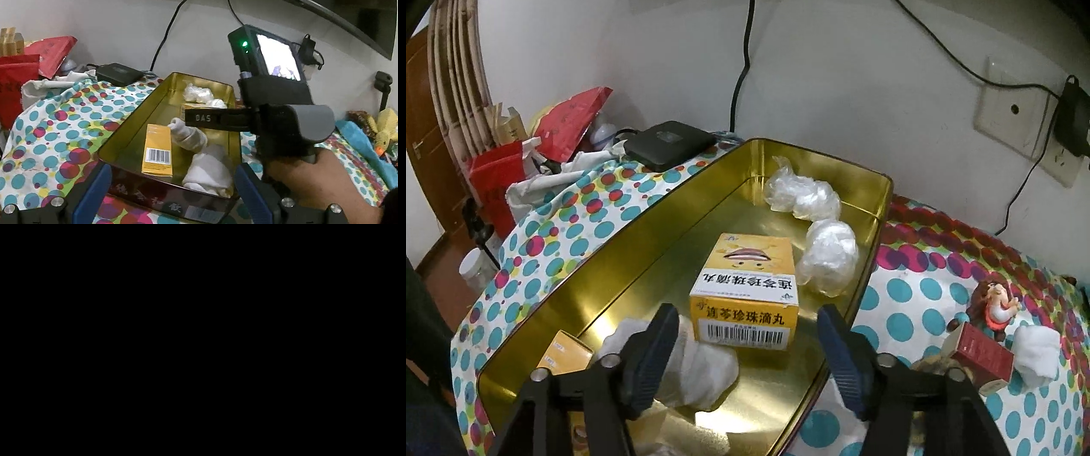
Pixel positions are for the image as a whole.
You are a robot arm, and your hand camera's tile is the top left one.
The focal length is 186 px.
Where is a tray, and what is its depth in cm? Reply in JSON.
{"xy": [127, 125], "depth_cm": 25.0}
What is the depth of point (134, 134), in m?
0.294
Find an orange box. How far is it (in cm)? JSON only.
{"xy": [157, 149], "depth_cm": 19.8}
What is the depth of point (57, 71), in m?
0.496
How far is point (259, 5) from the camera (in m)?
0.397
